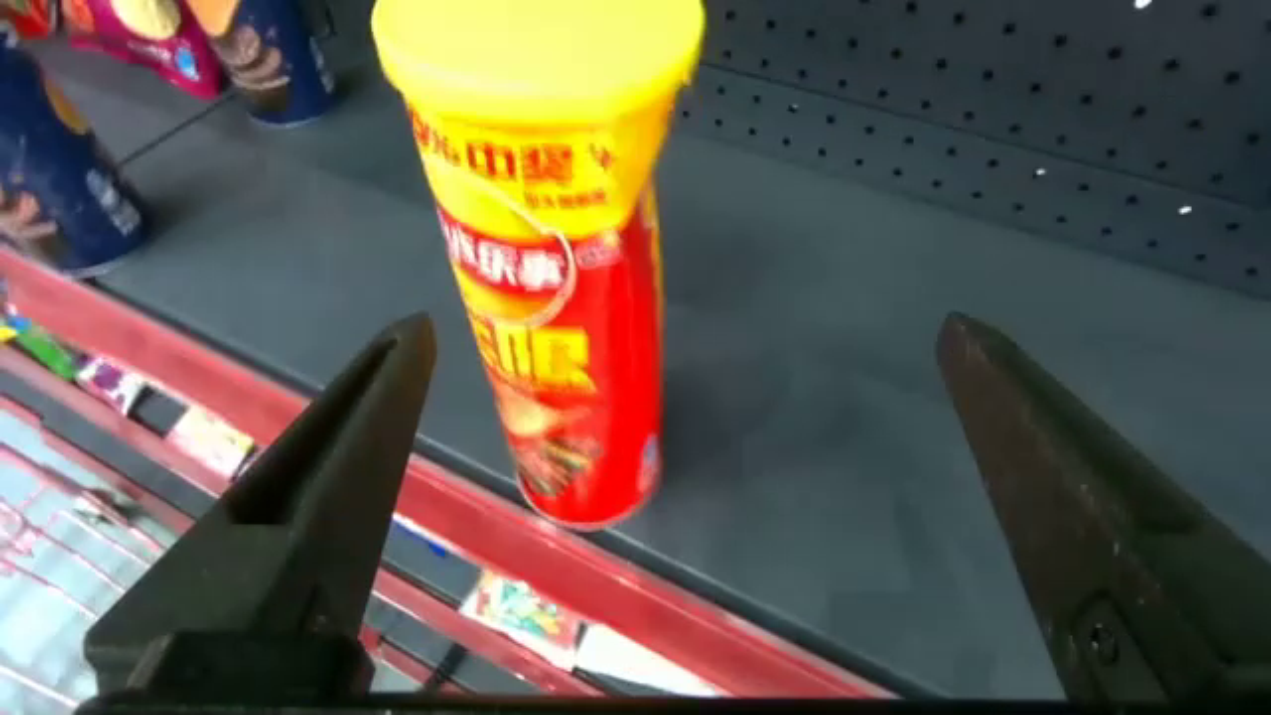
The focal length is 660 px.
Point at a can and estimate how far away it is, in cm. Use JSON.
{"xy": [541, 82], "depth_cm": 11.4}
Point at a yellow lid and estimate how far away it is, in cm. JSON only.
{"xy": [505, 60], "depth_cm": 11.6}
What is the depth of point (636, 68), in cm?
11.7
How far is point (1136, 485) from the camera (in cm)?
8.1
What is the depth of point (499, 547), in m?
0.28
